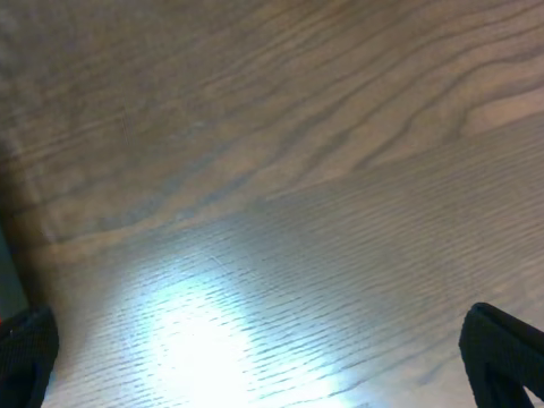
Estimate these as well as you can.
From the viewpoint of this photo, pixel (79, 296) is 11 inches away.
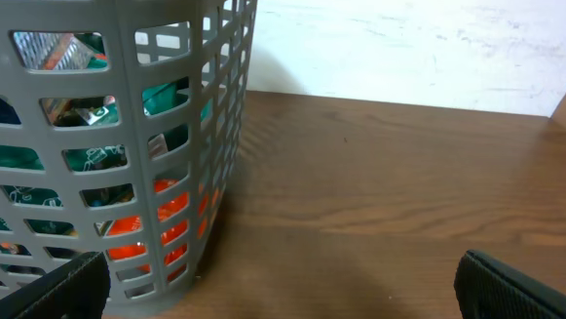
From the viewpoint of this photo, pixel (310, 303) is 10 inches away.
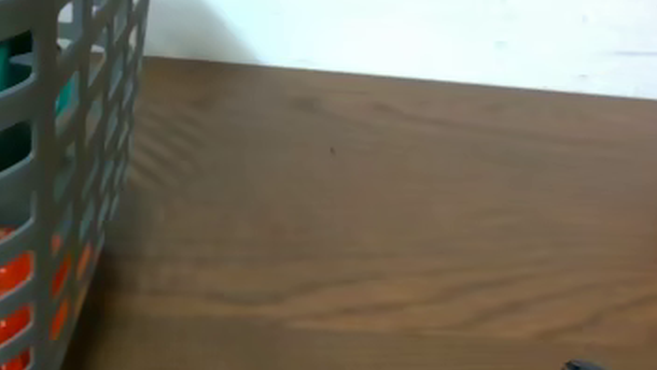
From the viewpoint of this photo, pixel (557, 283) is 16 inches away.
